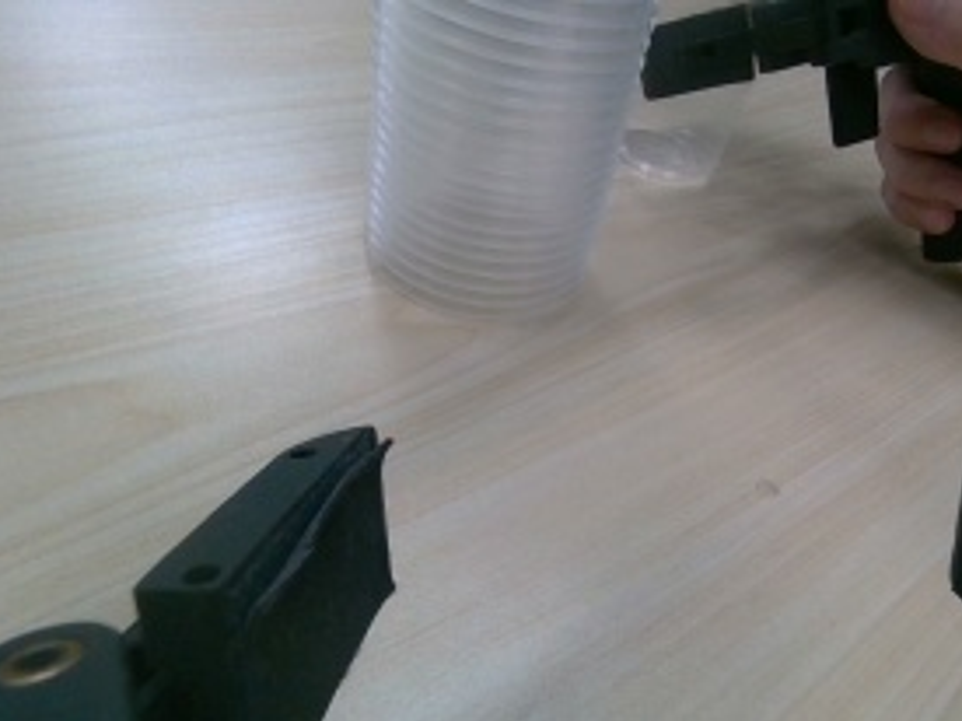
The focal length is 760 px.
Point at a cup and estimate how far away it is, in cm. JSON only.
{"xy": [508, 75], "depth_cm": 17.4}
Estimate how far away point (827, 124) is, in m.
0.40
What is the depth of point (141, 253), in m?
0.21
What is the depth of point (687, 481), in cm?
19.9
